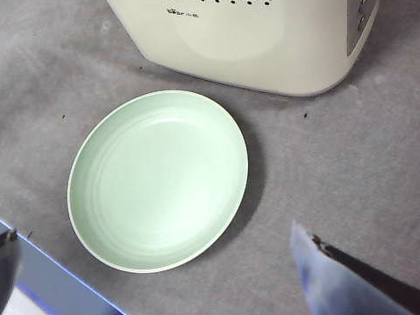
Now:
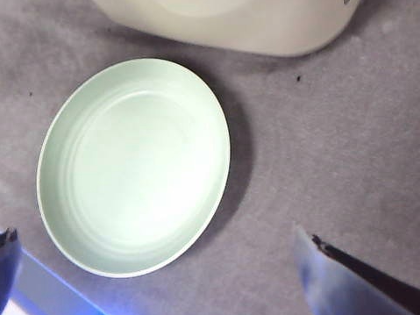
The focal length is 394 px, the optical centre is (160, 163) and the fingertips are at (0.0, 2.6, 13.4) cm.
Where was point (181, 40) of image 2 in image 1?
[206, 78]
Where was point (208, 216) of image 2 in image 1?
[224, 224]
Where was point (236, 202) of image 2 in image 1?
[249, 214]
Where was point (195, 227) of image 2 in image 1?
[212, 233]
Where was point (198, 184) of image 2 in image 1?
[216, 197]
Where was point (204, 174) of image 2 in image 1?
[222, 189]
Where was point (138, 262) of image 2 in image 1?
[157, 262]
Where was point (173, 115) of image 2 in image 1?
[196, 138]
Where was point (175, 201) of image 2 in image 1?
[194, 211]
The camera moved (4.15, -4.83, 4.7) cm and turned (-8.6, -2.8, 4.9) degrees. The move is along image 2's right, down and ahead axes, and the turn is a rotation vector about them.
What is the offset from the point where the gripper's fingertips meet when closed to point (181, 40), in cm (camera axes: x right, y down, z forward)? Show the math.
In image 1: (206, 78)
Lens distortion: small
With the camera's turn undone = (206, 78) rotated by (8.6, 2.8, -4.9) degrees = (218, 8)
Shift in x = 218 - 181 = 37 px
Pixels from centre = 218 - 160 = 58 px
Depth = (focal length · move right - pixels from centre · move ahead) / shift = (394 · 4.15 - 58 · 4.7) / 37 = (1635.1 - 272.6) / 37 = 1362.5 / 37 = 36.8 cm
Right of the camera = (x - centre x) · depth / focal length = (181 - 160) · 36.8 / 394 = 2.0 cm
Down from the camera = (y - centre y) · depth / focal length = (40 - 163) · 36.8 / 394 = -11.5 cm
Offset = (right, down, depth) - fingertips = (2.0, -11.5, 36.8) - (0.0, 2.6, 13.4) = (2.0, -14.1, 23.4) cm
Between the fingers? no
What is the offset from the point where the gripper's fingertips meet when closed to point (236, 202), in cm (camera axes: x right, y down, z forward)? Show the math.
In image 1: (249, 214)
Lens distortion: small
With the camera's turn undone = (249, 214) rotated by (8.6, 2.8, -4.9) degrees = (270, 146)
Shift in y = 146 - 202 = -56 px
Pixels from centre = 146 - 163 = -17 px
Depth = (focal length · move down - pixels from centre · move ahead) / shift = (394 · (-4.83) - (-17) · 4.7) / (-56) = (-1903.02 - (-79.9)) / (-56) = -1823.12 / (-56) = 32.6 cm
Right of the camera = (x - centre x) · depth / focal length = (236 - 160) · 32.6 / 394 = 6.3 cm
Down from the camera = (y - centre y) · depth / focal length = (202 - 163) · 32.6 / 394 = 3.2 cm
Offset = (right, down, depth) - fingertips = (6.3, 3.2, 32.6) - (0.0, 2.6, 13.4) = (6.3, 0.6, 19.2) cm
Between the fingers? no
